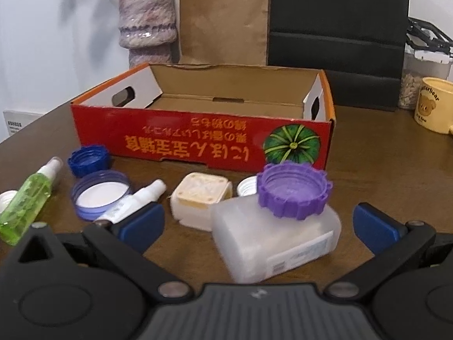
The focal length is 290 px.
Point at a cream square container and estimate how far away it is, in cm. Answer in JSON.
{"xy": [201, 200], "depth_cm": 23.0}
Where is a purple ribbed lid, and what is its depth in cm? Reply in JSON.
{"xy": [295, 190], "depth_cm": 19.9}
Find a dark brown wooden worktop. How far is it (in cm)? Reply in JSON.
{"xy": [395, 167], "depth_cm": 34.2}
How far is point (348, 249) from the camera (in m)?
0.22
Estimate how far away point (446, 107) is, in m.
0.41
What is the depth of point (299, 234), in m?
0.19
